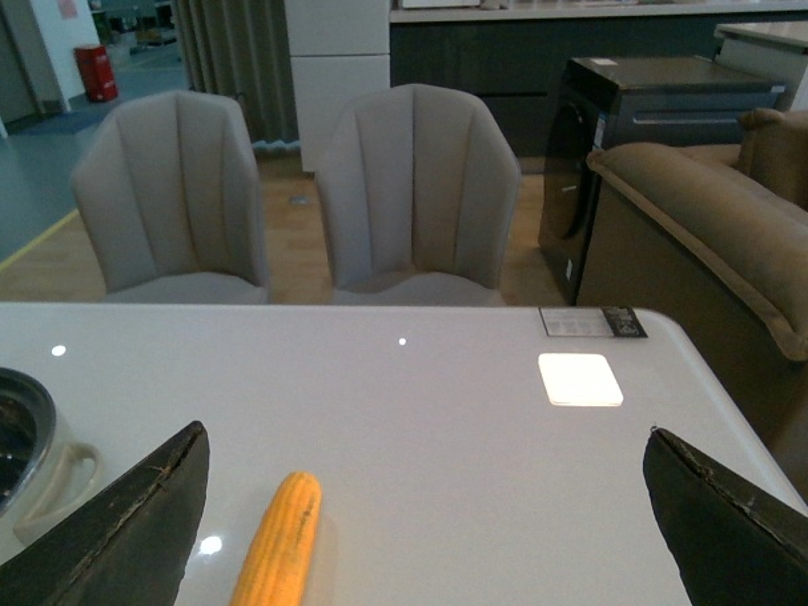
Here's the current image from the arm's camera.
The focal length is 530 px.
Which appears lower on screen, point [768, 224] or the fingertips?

the fingertips

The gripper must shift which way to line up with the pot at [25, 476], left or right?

left

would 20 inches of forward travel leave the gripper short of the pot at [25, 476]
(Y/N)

N

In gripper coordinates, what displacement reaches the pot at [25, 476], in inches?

left by 9.9 inches, then down by 7.8 inches, then forward by 7.1 inches

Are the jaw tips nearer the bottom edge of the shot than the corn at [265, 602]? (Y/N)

N

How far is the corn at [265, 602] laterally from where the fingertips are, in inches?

left by 3.4 inches

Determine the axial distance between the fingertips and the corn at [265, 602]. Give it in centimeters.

13.8 centimeters

